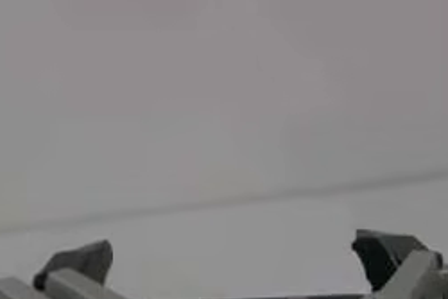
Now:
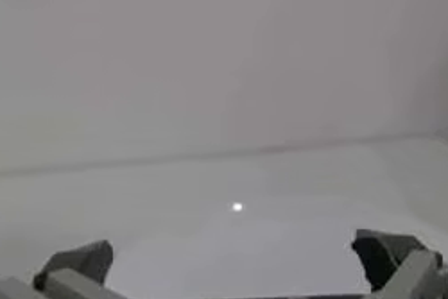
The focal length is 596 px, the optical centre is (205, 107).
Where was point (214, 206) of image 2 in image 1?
[314, 256]
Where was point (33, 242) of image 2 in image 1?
out of view
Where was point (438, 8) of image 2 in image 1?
out of view
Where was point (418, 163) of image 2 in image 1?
out of view
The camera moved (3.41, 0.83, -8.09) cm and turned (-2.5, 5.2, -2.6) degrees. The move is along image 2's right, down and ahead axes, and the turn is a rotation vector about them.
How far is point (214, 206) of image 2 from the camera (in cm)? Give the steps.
Same point in image 1: (314, 256)
Lens distortion: small
Corrected for the turn = (314, 256) rotated by (2.5, -5.2, 2.6) degrees = (252, 231)
Parallax in x = 252 - 214 = 38 px
Pixels from centre = 252 - 205 = 47 px
Depth = (focal length * move right - pixels from centre * move ahead) / parallax = (596 * 3.41 - 47 * (-8.09)) / 38 = (2032.36 - (-380.23)) / 38 = 2412.59 / 38 = 63.5 cm
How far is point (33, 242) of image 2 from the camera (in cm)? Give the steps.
Same point in image 1: out of view, so can't triangulate
Depth by eye ~ 58.8 cm
